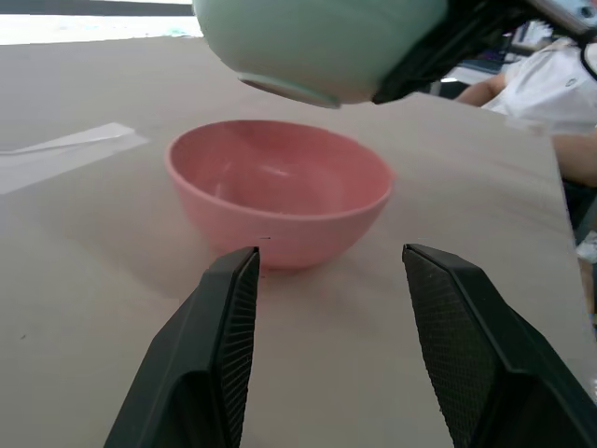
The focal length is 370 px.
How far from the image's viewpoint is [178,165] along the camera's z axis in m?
0.22

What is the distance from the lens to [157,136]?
37.9cm

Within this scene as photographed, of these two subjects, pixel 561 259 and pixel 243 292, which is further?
pixel 561 259

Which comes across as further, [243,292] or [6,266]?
[6,266]

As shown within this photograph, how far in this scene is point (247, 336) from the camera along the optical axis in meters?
0.08

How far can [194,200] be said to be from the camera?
0.602ft

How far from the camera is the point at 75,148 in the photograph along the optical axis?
1.104 ft

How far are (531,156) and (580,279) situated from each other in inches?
11.15

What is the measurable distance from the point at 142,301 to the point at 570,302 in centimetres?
28.2

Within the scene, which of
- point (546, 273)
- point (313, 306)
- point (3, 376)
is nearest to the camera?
point (3, 376)

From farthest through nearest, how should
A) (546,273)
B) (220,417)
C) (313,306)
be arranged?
1. (546,273)
2. (313,306)
3. (220,417)

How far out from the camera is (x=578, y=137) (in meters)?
0.88

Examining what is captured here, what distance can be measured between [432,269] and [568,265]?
0.926 ft

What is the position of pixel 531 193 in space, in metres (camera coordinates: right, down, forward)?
(0.253, -0.035, 0.396)

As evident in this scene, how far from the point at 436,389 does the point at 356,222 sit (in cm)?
11.3

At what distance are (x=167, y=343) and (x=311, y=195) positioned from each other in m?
0.21

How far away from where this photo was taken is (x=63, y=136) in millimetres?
356

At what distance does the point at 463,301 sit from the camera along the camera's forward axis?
68mm

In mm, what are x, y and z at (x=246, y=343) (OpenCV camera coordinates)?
(-11, 24, 76)

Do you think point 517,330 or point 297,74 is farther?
point 297,74

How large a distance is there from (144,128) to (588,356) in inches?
16.72

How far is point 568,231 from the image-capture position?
339mm

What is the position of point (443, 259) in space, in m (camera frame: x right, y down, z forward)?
(0.032, 0.008, 0.081)
